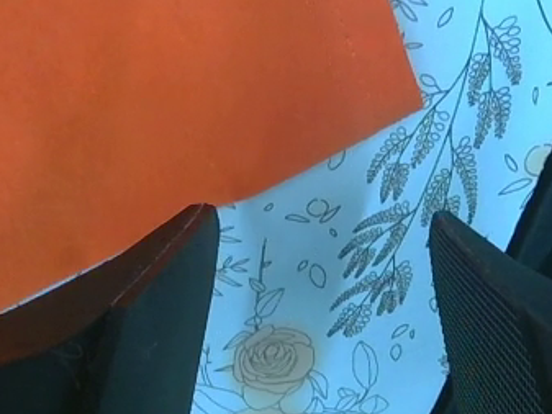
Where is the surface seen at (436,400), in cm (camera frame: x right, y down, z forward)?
(5.6, 6.7, 22.8)

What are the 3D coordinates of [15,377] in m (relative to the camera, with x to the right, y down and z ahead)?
(-0.023, 0.015, 0.060)

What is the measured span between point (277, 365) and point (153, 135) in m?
0.089

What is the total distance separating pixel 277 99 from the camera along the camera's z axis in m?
0.165

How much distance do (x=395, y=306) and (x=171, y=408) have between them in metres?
0.106

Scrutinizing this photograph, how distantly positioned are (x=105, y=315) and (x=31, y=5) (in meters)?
0.092

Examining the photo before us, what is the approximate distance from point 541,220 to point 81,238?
0.136 metres

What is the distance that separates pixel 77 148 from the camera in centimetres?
16.7

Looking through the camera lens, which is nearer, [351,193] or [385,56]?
[385,56]

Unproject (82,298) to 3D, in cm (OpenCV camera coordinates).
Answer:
(-2.7, 1.3, 9.4)

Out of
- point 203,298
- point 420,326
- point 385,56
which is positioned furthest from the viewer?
point 420,326

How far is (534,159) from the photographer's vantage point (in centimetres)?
18.4

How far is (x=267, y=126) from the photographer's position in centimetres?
16.8

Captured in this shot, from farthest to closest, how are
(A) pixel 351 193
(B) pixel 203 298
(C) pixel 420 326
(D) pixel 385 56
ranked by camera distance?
(C) pixel 420 326, (A) pixel 351 193, (D) pixel 385 56, (B) pixel 203 298

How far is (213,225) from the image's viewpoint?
0.507 ft

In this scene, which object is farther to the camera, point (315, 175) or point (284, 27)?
point (315, 175)

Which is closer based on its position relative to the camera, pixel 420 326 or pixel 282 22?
pixel 282 22

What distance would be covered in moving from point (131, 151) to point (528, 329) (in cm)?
11.7

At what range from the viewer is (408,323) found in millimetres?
209

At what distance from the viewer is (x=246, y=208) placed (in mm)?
182

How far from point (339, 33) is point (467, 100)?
4.2 centimetres

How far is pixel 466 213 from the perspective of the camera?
0.626ft

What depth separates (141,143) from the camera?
6.61 inches
